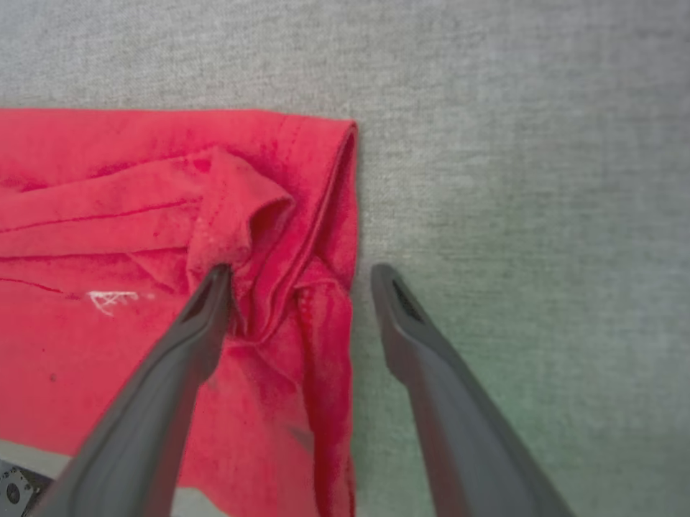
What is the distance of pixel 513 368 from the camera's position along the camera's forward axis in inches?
3.80

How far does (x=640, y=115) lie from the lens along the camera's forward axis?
8.9cm

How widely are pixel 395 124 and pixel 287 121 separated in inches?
1.20

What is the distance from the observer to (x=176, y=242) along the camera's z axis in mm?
105

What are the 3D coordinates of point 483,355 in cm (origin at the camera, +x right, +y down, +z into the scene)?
(3.6, 2.5, 9.7)

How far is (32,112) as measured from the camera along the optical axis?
0.374ft

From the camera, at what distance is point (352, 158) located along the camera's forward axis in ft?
0.323

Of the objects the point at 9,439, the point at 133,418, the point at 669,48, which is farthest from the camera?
the point at 9,439

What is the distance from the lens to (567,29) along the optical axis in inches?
3.58

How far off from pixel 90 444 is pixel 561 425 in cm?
10.7

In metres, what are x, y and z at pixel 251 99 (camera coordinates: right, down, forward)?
(-0.028, -0.048, 0.102)

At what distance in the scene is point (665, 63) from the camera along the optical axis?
88 millimetres

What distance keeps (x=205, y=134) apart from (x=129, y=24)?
0.052 metres

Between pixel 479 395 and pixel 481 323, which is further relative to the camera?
pixel 481 323

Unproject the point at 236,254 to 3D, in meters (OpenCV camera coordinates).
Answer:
(-0.031, -0.001, 0.097)

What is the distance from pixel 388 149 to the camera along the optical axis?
0.321 ft

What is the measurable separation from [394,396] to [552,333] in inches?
1.72

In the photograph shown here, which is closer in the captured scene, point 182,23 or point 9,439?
point 182,23

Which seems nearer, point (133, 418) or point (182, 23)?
point (133, 418)

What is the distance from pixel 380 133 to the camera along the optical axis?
0.321 ft

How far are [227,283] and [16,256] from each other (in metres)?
0.095

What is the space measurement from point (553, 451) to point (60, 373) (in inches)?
6.41

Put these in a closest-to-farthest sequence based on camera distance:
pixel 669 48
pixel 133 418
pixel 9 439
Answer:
pixel 133 418 < pixel 669 48 < pixel 9 439
